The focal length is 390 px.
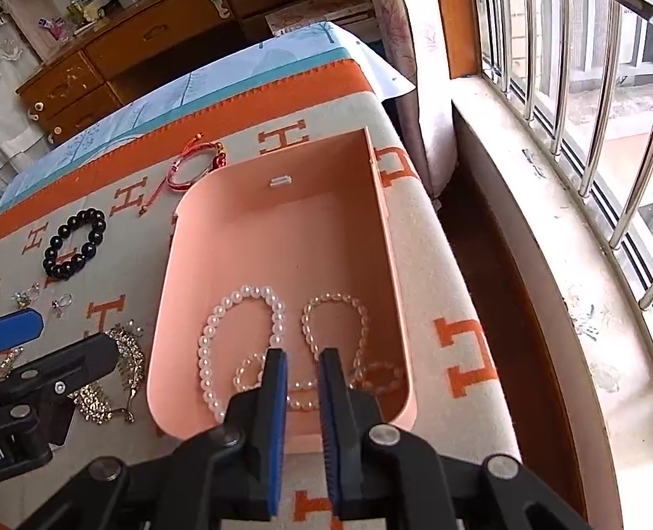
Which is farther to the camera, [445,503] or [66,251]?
[66,251]

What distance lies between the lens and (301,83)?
14.97 inches

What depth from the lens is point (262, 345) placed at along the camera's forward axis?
219 millimetres

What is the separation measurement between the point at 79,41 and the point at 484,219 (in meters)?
1.371

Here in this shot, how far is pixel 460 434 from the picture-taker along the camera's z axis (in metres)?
0.166

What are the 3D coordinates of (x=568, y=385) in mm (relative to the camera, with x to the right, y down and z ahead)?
(419, 208, 552)

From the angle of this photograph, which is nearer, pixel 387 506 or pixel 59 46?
pixel 387 506

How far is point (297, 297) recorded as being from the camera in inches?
9.13

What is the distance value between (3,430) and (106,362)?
69 millimetres

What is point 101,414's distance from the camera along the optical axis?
0.732 feet

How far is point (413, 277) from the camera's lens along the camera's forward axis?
221mm

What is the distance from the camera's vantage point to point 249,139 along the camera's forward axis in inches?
13.72

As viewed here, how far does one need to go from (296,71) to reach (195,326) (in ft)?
1.042

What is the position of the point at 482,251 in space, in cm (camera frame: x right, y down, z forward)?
(40.1, -3.4, 94.1)

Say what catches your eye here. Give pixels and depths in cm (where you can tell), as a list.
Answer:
- black bead bracelet [74,243]
- barred window [648,138]
- cream pearl necklace [349,310]
- pink box [286,227]: 26.5 cm

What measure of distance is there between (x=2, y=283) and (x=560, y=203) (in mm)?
895

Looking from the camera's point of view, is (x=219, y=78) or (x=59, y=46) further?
(x=59, y=46)

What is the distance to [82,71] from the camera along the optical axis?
97.8 cm
